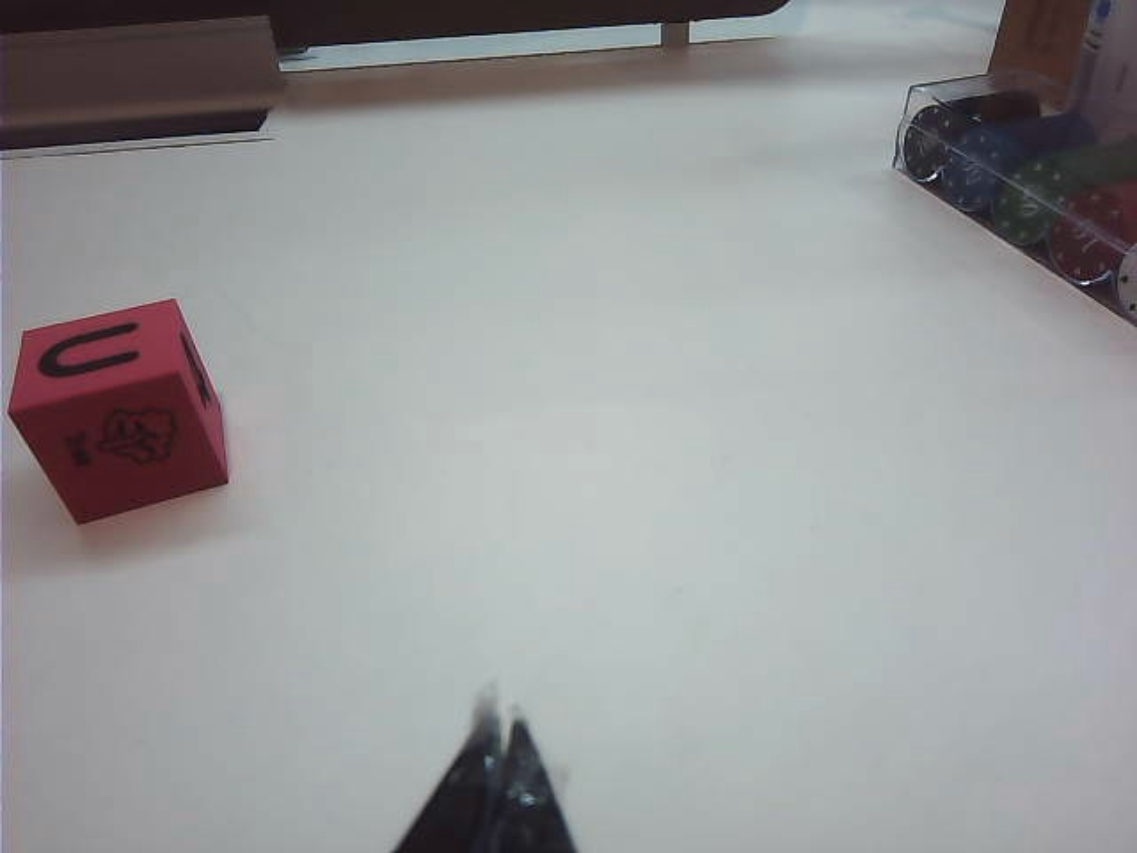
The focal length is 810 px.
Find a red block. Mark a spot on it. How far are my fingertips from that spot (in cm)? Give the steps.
Where the fingertips would meet: pixel (503, 738), depth ≈ 9.6 cm
Red block: pixel (116, 407), depth ≈ 26.1 cm
Ahead = object depth − fingertip depth = 26.1 − 9.6 = 16.5 cm
Right of the fingertips ≈ -13.9 cm
Down from the fingertips ≈ -4.2 cm
Distance = √(ahead² + right² + down²) = √(16.5² + (-13.9)² + (-4.2)²) = 22.0 cm
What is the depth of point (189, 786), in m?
0.207
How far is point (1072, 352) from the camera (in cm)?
33.2
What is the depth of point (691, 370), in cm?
33.4
